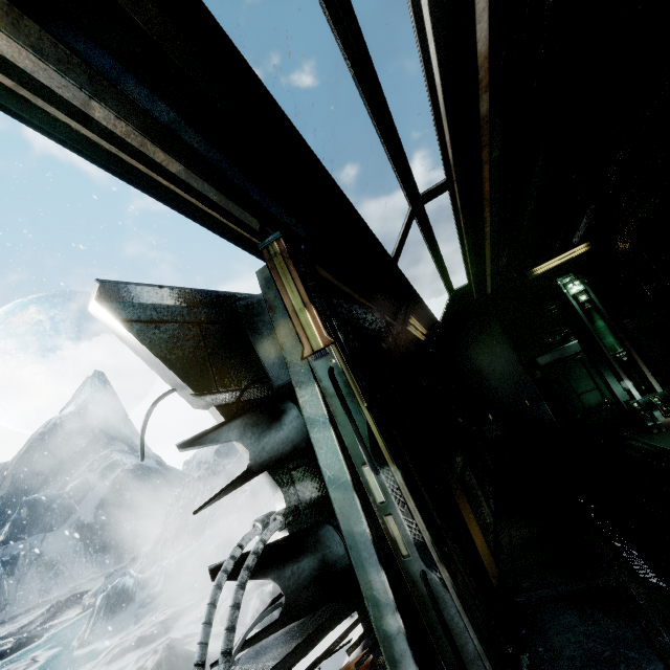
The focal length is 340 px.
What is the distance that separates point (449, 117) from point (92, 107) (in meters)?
2.55

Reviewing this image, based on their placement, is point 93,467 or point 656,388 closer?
point 656,388

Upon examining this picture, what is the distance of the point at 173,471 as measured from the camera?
51.2 m

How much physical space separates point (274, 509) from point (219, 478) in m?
10.0

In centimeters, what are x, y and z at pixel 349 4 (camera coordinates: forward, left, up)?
(175, -7, 173)

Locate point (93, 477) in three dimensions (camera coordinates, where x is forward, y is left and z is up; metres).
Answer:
(44.31, 31.92, -18.90)

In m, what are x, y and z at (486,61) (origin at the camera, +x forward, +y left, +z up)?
(2.33, -1.05, 1.91)

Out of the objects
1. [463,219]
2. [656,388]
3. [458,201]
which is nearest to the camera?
[458,201]

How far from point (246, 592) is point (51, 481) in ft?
198

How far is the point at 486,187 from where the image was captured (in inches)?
148

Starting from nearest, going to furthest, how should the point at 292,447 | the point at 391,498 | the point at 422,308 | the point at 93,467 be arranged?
1. the point at 391,498
2. the point at 292,447
3. the point at 422,308
4. the point at 93,467

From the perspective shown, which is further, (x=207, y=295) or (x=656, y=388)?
(x=656, y=388)

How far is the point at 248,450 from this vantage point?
180cm

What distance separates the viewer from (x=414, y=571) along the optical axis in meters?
1.44

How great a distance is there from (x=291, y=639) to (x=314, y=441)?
85cm

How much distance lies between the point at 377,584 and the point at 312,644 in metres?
0.40

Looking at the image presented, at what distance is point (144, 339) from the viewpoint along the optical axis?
1.80m

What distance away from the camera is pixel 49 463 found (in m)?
51.2

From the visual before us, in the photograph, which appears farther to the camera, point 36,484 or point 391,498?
point 36,484

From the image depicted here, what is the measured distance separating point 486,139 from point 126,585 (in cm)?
1666

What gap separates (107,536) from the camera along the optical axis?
115ft

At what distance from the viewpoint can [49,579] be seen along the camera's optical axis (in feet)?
98.8

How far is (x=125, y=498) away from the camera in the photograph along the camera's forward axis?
3881cm
